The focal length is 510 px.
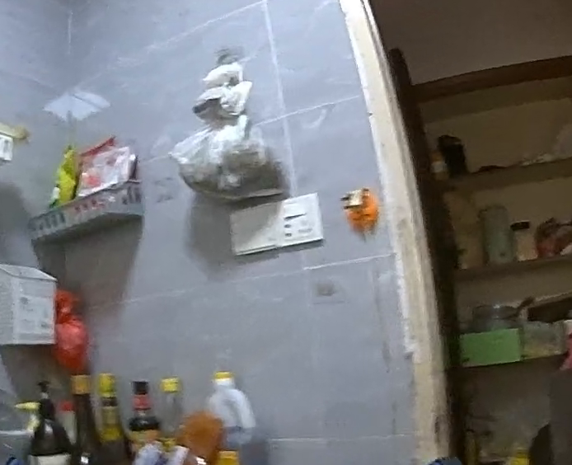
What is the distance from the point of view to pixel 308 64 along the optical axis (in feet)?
3.174

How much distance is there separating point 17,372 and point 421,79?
6.383 ft

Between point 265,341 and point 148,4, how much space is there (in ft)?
2.922

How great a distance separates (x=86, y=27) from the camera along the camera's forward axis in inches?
49.68

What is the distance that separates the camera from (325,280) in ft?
2.876

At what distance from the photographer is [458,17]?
6.765ft

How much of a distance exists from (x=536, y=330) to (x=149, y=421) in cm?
154.6

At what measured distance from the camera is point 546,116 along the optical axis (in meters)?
2.010

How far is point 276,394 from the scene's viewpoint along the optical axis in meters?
0.868

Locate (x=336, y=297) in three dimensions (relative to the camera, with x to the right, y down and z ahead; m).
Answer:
(0.087, 0.109, 0.863)

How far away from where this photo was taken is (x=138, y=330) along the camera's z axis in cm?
100.8

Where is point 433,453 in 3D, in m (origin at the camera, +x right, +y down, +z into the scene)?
(0.254, 0.350, 0.754)

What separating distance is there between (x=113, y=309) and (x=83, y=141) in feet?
1.437

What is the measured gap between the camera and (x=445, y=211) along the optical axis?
2.093 m

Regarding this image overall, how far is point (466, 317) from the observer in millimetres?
1953

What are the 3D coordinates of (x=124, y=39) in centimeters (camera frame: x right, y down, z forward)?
(-39.1, -50.4, 118.4)

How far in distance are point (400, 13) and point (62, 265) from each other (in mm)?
1746

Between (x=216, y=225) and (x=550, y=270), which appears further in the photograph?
(x=550, y=270)

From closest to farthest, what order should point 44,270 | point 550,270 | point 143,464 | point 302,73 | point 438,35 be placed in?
point 143,464 → point 302,73 → point 44,270 → point 550,270 → point 438,35

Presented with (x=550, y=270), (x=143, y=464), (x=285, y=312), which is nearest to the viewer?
(x=143, y=464)

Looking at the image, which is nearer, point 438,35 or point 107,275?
point 107,275

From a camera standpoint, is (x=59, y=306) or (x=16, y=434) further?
(x=59, y=306)

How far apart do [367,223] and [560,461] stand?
1.027 metres
